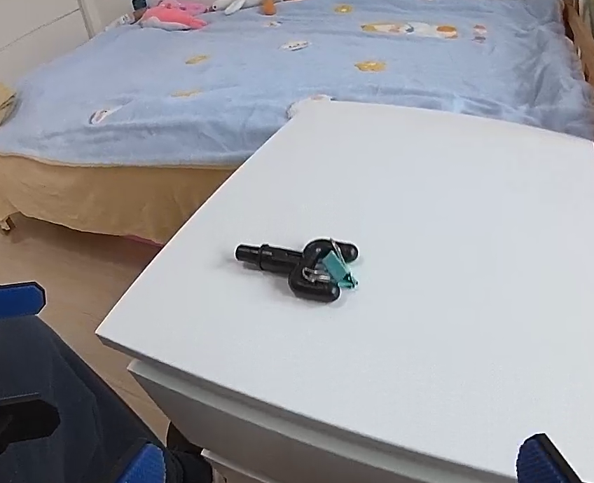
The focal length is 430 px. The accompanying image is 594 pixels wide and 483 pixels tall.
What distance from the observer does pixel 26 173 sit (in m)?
1.044

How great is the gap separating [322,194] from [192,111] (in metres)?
0.474

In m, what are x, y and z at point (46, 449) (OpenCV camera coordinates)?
(-0.204, 0.151, 0.270)

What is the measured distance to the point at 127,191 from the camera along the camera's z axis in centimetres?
87.2

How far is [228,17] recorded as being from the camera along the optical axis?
155.8cm

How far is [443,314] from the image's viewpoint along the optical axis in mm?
251

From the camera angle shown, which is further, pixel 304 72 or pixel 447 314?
pixel 304 72

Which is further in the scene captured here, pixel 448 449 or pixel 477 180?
pixel 477 180

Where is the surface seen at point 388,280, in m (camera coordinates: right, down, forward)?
(0.061, 0.025, 0.281)

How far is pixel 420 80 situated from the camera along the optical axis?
0.748 m

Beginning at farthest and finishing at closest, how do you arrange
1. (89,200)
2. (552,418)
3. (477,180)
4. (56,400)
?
1. (89,200)
2. (477,180)
3. (56,400)
4. (552,418)

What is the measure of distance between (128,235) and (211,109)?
1.405ft

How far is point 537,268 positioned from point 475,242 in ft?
0.162

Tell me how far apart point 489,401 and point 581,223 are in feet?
0.615

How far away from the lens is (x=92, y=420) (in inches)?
13.41

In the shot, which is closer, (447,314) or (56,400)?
(447,314)

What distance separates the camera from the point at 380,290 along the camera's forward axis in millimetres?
275

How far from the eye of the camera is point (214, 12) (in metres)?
1.681

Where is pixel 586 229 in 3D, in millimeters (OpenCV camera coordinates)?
(228, -19, 289)

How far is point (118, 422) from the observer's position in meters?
0.381

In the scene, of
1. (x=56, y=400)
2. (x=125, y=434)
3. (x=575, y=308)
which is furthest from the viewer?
(x=125, y=434)

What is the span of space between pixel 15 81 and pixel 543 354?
1896 mm

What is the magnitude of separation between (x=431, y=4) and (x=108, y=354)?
141.4 cm
